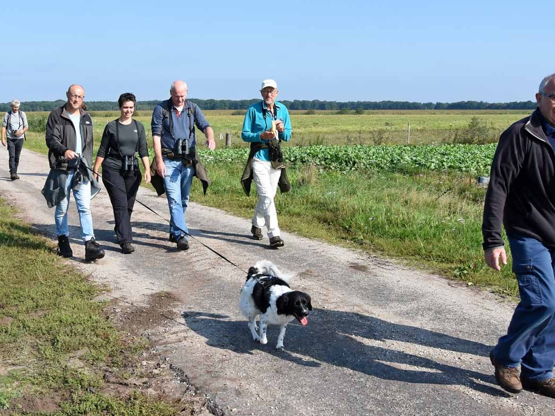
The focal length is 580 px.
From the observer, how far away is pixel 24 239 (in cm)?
820

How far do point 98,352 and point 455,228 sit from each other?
17.8 feet

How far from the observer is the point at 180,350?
456 centimetres

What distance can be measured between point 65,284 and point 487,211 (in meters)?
4.39

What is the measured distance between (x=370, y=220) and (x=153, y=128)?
352cm

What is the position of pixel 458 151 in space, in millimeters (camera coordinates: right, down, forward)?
(6869, -2149, 21878)

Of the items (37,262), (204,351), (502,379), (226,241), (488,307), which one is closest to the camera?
(502,379)

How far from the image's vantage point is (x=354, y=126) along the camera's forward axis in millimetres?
70059

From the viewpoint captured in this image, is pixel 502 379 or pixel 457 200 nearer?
pixel 502 379

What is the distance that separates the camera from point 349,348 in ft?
15.0

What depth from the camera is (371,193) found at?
1127 cm

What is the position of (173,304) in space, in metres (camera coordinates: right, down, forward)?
(-1.00, 0.93, 5.66)

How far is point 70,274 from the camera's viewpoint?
663cm

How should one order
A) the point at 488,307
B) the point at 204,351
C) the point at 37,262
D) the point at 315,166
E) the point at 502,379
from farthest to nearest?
the point at 315,166 → the point at 37,262 → the point at 488,307 → the point at 204,351 → the point at 502,379

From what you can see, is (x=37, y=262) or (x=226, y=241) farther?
(x=226, y=241)

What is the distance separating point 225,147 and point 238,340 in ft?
84.1

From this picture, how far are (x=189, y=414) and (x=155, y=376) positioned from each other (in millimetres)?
602

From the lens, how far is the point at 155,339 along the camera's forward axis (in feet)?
15.7

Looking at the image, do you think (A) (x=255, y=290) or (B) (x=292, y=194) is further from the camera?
(B) (x=292, y=194)

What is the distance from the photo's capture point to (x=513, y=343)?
3696 millimetres

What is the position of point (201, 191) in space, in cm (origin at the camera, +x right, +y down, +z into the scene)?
(-165, -36, 1280)

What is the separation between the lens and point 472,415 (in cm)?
354

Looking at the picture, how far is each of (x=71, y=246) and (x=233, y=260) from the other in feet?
7.74
